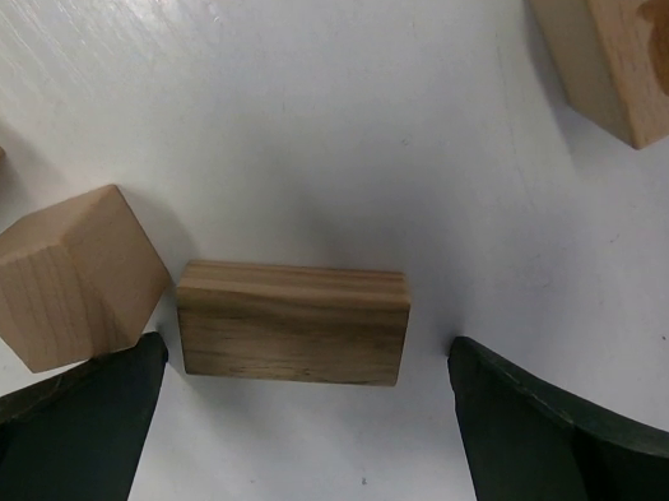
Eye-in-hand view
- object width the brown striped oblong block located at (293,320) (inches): 1.3
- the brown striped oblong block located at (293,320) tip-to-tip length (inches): 2.3
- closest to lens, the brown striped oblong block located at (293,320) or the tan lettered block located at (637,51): tan lettered block
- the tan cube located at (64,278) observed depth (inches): 4.2
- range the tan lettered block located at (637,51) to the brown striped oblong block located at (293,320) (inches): 3.5
